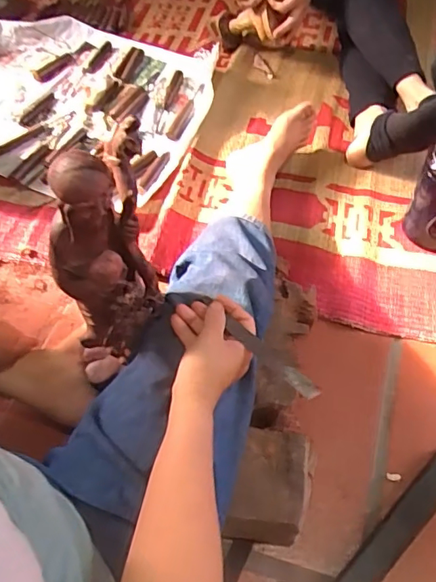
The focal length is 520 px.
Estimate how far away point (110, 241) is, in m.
0.48
